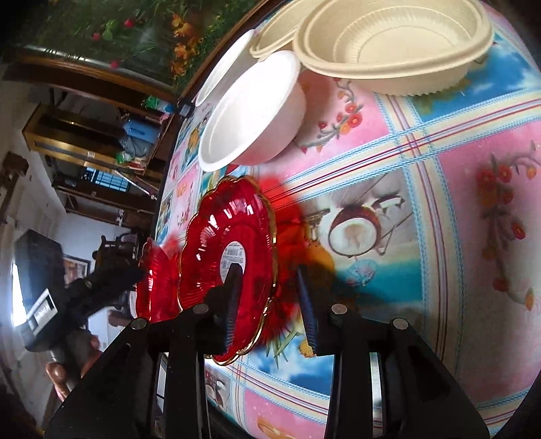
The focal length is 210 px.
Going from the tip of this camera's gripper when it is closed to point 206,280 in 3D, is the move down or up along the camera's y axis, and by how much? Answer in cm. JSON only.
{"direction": "down", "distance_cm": 2.6}

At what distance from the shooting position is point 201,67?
101.7 centimetres

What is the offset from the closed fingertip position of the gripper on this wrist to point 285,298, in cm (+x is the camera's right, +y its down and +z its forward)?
(1.1, 1.5, 0.2)

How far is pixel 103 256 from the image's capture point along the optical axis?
1134mm

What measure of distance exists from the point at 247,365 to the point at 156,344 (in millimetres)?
107

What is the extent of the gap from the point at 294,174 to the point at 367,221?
0.071 meters

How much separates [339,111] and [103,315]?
5099 millimetres

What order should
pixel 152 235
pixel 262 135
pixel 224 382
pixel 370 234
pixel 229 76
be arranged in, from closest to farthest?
1. pixel 370 234
2. pixel 262 135
3. pixel 224 382
4. pixel 229 76
5. pixel 152 235

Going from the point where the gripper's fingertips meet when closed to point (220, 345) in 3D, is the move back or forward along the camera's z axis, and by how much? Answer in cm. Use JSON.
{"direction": "back", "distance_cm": 6.3}

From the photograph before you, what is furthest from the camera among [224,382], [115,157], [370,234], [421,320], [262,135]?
[115,157]

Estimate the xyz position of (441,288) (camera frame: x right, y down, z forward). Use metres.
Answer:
(0.078, 0.030, 0.065)

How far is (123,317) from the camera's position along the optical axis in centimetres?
325.6

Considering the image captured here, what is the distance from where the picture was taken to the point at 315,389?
3.62 inches

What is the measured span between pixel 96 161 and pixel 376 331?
2.653 m

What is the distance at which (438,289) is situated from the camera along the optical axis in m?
0.066

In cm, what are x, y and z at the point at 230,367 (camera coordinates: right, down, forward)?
(-3.4, 13.4, 15.3)

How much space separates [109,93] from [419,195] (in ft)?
6.371

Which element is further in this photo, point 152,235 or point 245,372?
point 152,235

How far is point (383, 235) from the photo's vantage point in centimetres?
9.5

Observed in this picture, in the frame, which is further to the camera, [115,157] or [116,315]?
[116,315]

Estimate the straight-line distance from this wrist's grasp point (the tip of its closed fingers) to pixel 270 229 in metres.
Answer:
0.032

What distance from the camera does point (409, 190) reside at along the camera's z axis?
88 mm

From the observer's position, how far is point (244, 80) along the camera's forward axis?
18.5cm

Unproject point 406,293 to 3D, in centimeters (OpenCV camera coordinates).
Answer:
(6.6, 3.4, 7.8)

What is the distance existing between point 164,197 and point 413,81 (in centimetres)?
56.8

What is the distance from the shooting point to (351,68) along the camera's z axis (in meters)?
0.074

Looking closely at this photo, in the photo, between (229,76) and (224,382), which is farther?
(229,76)
